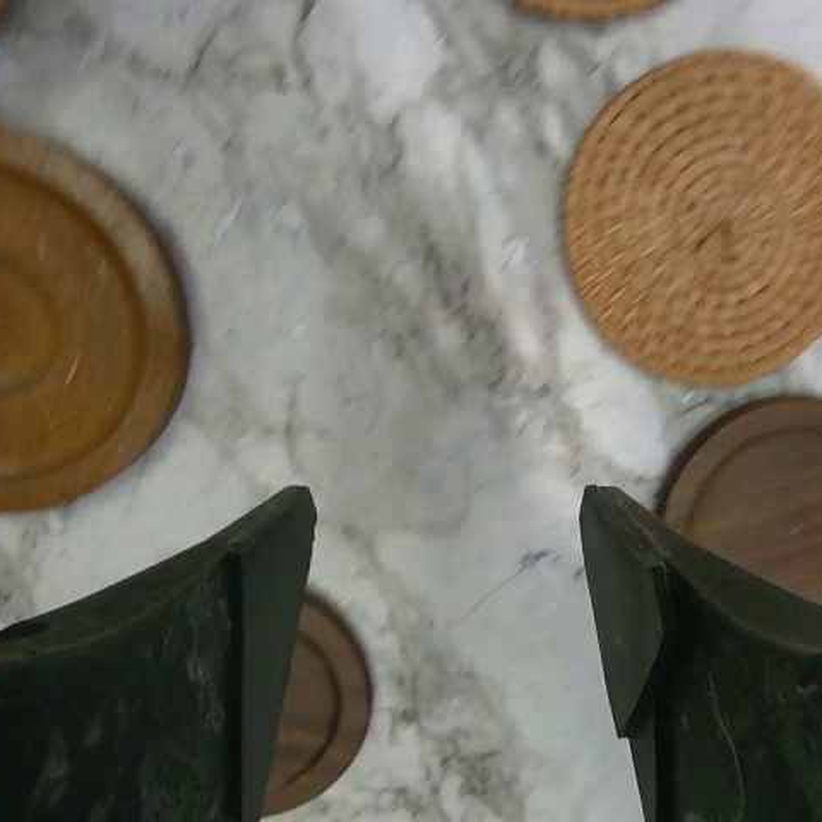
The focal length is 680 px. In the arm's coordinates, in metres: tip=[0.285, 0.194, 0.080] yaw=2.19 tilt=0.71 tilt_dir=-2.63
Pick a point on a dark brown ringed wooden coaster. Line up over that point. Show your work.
Dark brown ringed wooden coaster: pixel (57, 329)
Spot straight below the gripper: (432, 436)
Error right in the picture ≈ -0.107 m
Error up in the picture ≈ 0.034 m
Picture right, in the arm's axes = (cos(yaw), sin(yaw)) = (cos(2.19), sin(2.19)) = (-0.580, 0.814)
Picture up, in the arm's axes = (-sin(yaw), cos(yaw)) = (-0.814, -0.580)
Move = error right * picture right + error up * picture up = -0.107 * (-0.580, 0.814) + 0.034 * (-0.814, -0.580) = (0.034, -0.107) m
Target = tip + move = (0.285, 0.194) + (0.034, -0.107) = (0.319, 0.087) m
Distance to move = sqrt(0.034^2 + (-0.107)^2) = 0.112 m
Lined up before moving (within 0.02 m)? 0.112 >= 0.02, so no
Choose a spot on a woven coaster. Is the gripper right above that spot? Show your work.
Woven coaster: pixel (716, 218)
Spot straight below the gripper: (432, 436)
Error right in the picture ≈ 0.086 m
Error up in the picture ≈ 0.066 m
Picture right, in the arm's axes = (cos(yaw), sin(yaw)) = (cos(2.19), sin(2.19)) = (-0.580, 0.814)
Picture up, in the arm's axes = (-sin(yaw), cos(yaw)) = (-0.814, -0.580)
Move = error right * picture right + error up * picture up = 0.086 * (-0.580, 0.814) + 0.066 * (-0.814, -0.580) = (-0.104, 0.032) m
Target = tip + move = (0.285, 0.194) + (-0.104, 0.032) = (0.181, 0.226) m
Distance to move = sqrt((-0.104)^2 + 0.032^2) = 0.109 m
Lined up (within 0.02 m)? 0.109 >= 0.02, so no
